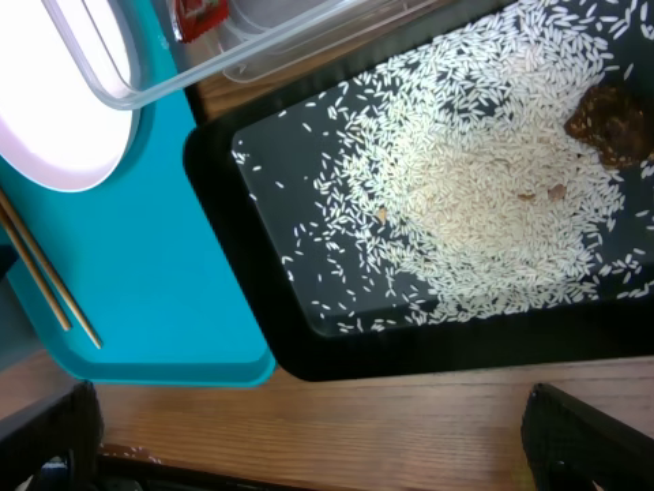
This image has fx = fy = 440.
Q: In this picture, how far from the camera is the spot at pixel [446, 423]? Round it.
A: 0.33 m.
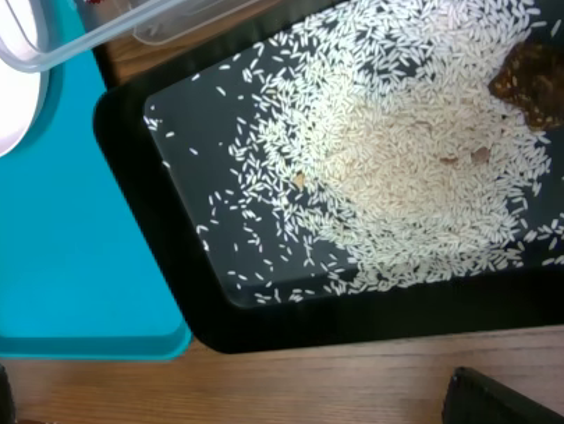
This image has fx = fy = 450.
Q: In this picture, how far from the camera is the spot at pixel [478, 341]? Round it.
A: 0.29 m.
